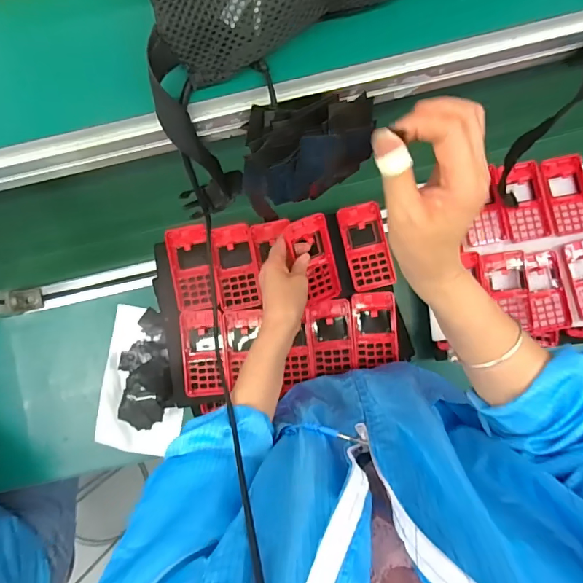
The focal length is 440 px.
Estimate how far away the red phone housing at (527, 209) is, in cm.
68.9
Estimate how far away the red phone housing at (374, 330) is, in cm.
63.9
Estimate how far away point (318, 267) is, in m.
0.607
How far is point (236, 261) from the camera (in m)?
0.639
